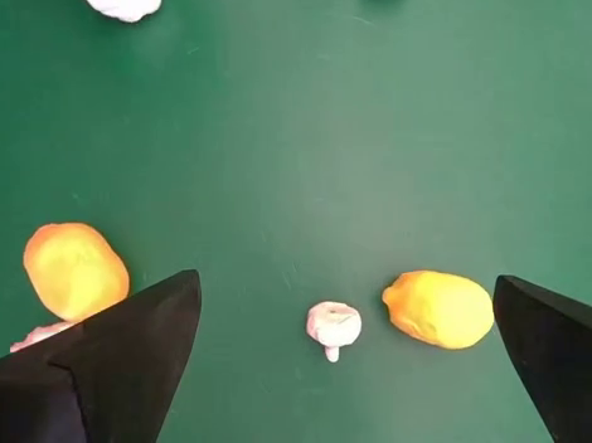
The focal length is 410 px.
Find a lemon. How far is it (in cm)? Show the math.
Pixel: (440, 303)
Edge pixels: (428, 343), (447, 275)
Size in pixels = √((447 - 428)² + (343 - 275)²) = 71 px
Physical size ≈ 4.3 cm
Distance = focal length × physical size / size in pixels = 410 × 4.3 / 71 = 24.8 cm
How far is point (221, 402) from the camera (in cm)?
28.2
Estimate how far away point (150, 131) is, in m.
0.32
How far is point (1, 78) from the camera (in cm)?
32.7
